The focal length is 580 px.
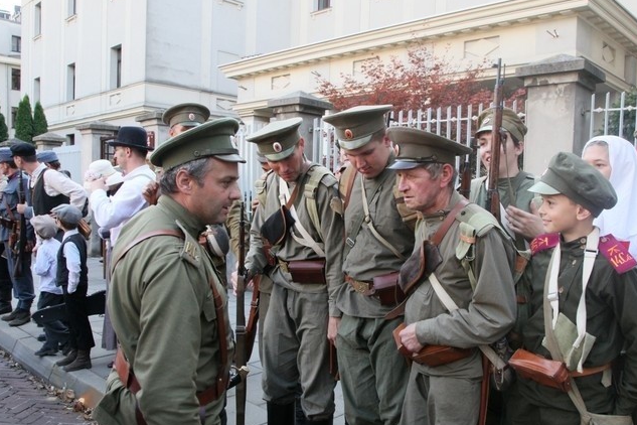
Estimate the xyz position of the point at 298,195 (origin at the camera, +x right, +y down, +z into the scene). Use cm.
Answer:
(-12, -10, 357)

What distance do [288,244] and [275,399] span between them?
0.96 meters

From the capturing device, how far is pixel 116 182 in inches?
208

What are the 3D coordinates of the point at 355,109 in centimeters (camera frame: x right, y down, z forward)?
(20, -55, 309)

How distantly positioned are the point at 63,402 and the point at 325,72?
14783 mm

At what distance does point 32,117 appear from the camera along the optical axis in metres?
27.4

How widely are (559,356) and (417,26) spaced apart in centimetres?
1496

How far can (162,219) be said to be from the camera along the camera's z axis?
2.13 m

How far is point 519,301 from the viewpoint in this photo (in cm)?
266

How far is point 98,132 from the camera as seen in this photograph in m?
14.6

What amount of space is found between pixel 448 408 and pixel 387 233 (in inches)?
38.5

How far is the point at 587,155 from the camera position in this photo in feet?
10.3

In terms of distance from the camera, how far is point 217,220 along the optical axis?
2268 millimetres

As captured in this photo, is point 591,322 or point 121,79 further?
point 121,79

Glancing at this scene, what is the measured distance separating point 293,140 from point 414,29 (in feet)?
45.3

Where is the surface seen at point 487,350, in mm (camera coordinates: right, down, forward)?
(763, 624, 2553)

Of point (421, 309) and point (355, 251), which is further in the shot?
point (355, 251)

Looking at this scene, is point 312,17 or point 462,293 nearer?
point 462,293

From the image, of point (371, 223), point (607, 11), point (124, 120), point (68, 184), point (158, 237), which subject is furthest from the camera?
point (124, 120)

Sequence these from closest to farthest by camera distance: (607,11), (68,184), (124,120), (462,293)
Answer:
1. (462,293)
2. (68,184)
3. (607,11)
4. (124,120)

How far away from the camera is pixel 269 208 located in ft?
12.5

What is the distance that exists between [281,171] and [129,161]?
6.30 ft

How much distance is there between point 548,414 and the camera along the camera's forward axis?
96.3 inches
